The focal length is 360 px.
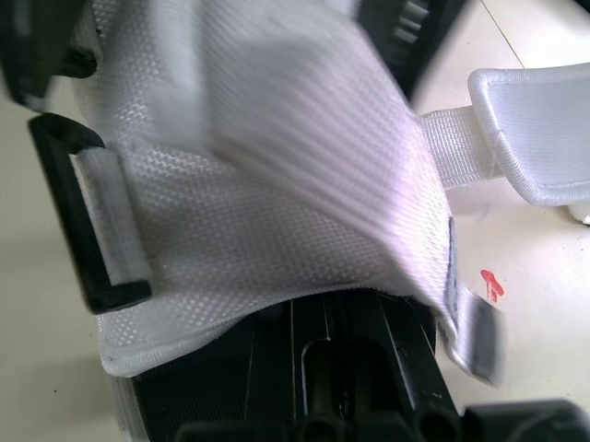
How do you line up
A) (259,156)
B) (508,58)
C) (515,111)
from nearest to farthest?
(259,156) → (515,111) → (508,58)

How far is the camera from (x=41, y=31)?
62 millimetres

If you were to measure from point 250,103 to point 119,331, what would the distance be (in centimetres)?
5.1

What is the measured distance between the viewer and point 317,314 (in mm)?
67

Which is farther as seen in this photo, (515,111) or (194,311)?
(515,111)

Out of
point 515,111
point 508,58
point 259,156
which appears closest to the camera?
point 259,156

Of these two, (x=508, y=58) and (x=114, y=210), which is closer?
(x=114, y=210)

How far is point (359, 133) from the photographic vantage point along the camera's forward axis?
65mm

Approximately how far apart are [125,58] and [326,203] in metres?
0.047

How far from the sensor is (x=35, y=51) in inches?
2.47

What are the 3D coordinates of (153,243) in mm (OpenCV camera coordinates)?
(-26, 4, 66)

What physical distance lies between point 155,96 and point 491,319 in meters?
0.098

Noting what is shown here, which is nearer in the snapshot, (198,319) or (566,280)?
(198,319)

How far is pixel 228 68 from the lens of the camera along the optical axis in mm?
65

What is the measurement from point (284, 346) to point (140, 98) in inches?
2.06

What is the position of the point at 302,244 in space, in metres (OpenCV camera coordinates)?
(0.001, 0.004, 0.066)

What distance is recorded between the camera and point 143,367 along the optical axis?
0.244ft

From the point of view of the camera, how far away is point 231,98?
0.064 metres

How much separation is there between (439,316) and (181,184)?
0.185 feet

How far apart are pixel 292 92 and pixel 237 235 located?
0.090 feet

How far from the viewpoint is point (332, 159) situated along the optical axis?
0.063 m

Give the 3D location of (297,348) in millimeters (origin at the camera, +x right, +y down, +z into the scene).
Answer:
(0, 21, 61)

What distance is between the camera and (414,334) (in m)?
0.065
